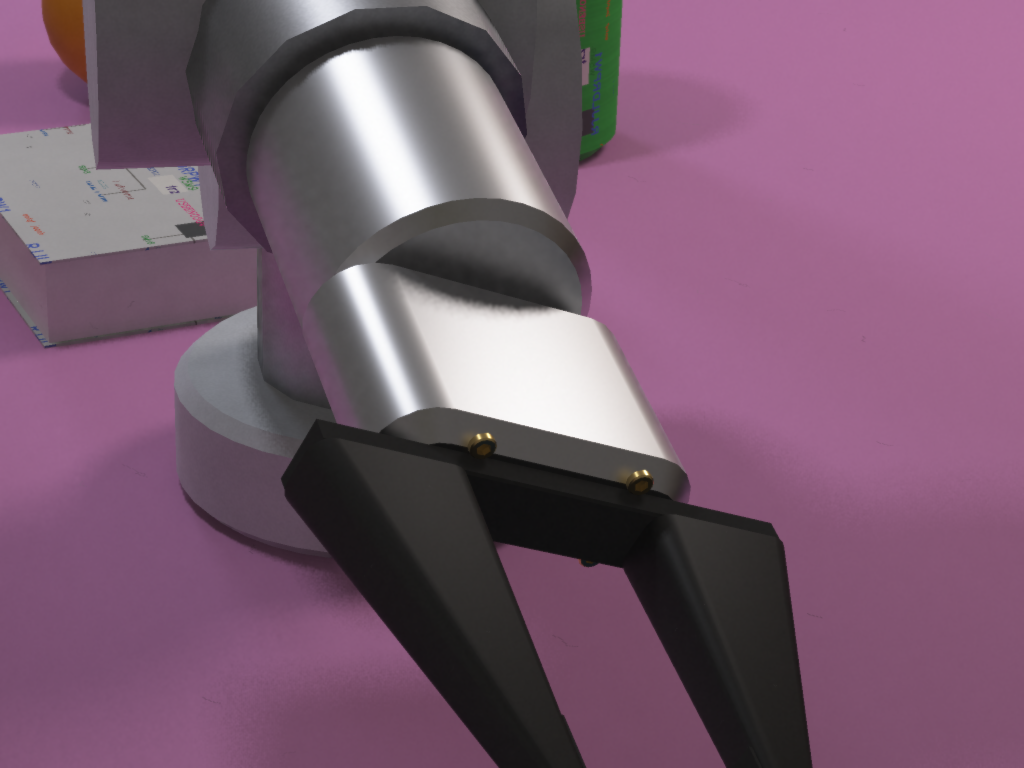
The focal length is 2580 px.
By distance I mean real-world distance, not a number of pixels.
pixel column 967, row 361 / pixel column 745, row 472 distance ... 11.5cm
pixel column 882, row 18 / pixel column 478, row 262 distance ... 72.8cm
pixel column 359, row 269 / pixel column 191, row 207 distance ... 39.7cm
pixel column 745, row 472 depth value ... 76.2cm
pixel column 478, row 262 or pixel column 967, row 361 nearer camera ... pixel column 478, row 262
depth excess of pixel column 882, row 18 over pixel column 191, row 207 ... 32.0cm
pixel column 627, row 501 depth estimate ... 46.2cm
